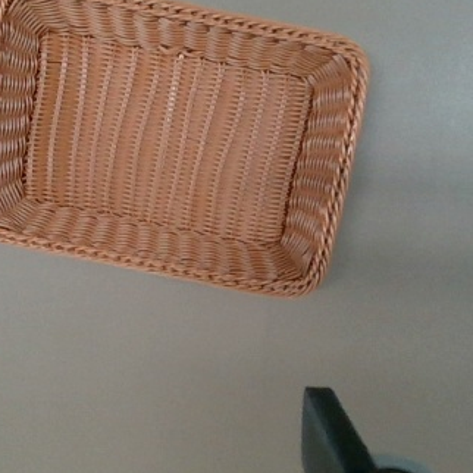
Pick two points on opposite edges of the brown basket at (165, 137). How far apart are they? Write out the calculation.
True span ≈ 24.6 cm
Edge pixels: (135, 268), (188, 4)
Span in the image = √((188 − 135)² + (268 − 4)²) = 269 px
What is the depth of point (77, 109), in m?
0.58
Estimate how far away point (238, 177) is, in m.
0.58
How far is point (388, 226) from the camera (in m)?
0.59
